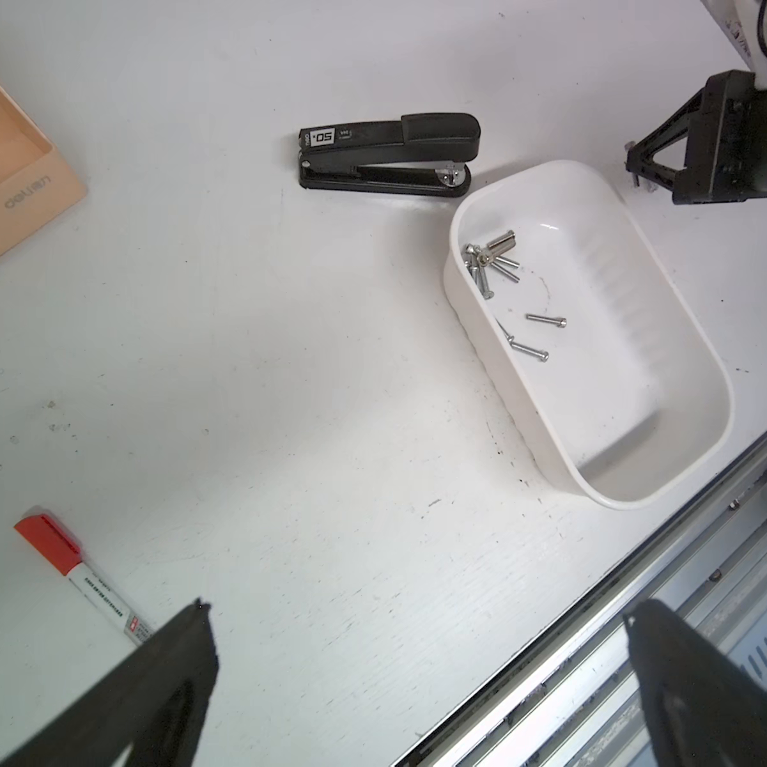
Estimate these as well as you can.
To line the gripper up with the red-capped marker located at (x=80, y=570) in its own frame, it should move 21.5 cm left and 13.1 cm down.
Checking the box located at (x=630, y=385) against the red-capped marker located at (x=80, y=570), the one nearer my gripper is the red-capped marker.
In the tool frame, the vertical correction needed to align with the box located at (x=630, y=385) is 9.2 cm down.
